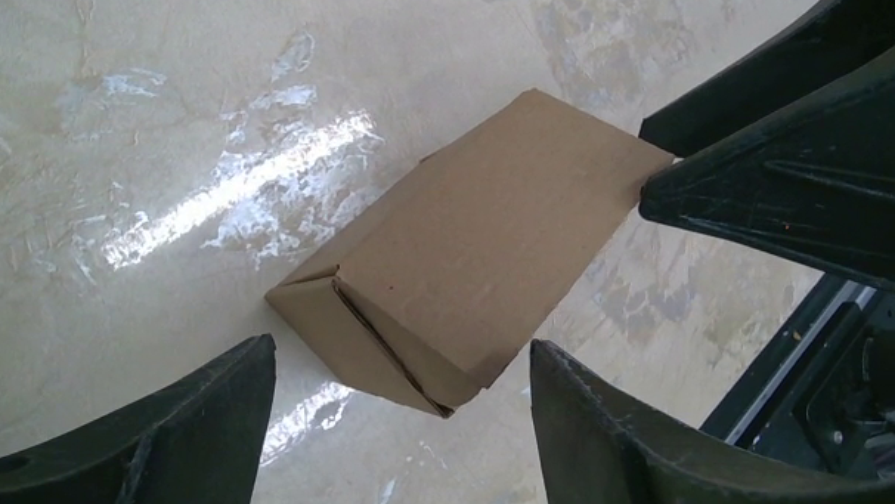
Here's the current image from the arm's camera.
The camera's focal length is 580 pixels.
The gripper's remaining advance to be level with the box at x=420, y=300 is 22 millimeters.
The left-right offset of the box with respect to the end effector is 5 millimeters right.
